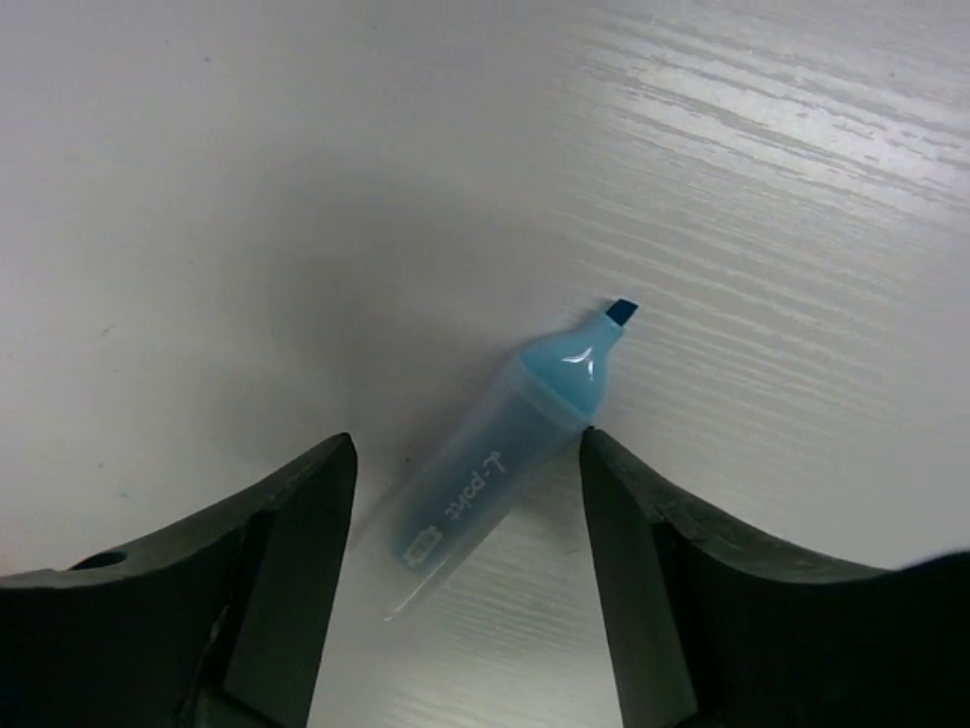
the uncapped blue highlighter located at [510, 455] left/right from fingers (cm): right: 1.1
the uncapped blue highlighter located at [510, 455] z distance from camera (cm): 15.0
